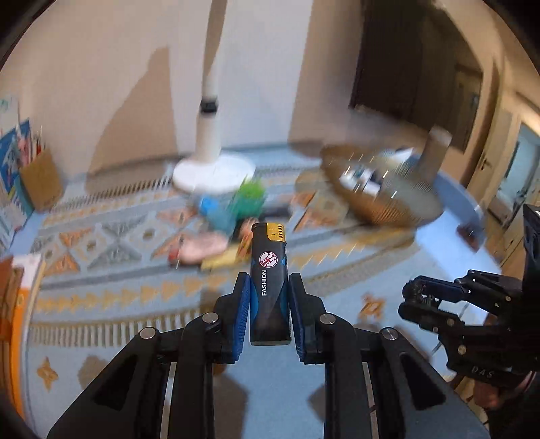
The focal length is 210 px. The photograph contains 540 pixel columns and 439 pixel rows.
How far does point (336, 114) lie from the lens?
19.24 inches

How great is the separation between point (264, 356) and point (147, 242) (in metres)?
0.203

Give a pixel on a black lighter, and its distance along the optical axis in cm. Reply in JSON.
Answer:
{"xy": [269, 280], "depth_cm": 11.9}

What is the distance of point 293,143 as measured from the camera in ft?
1.674

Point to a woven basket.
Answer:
(378,199)

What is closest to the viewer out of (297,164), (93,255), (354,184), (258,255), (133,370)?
(133,370)

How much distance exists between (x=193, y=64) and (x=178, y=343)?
450 mm

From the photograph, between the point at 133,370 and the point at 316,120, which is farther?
the point at 316,120

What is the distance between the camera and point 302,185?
1.308 ft

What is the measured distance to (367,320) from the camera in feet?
0.649

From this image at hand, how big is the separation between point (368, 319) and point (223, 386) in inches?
6.66

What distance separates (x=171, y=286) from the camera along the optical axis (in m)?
0.205

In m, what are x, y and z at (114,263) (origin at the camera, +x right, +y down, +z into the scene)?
(-0.196, 0.049, 0.210)

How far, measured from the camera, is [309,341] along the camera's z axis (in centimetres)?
7.0

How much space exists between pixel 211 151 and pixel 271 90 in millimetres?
200

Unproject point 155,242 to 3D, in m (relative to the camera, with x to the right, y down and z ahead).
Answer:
(-0.150, 0.022, 0.247)

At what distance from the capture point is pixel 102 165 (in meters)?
0.352

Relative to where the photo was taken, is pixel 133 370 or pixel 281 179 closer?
pixel 133 370

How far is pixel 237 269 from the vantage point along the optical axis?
0.235 meters
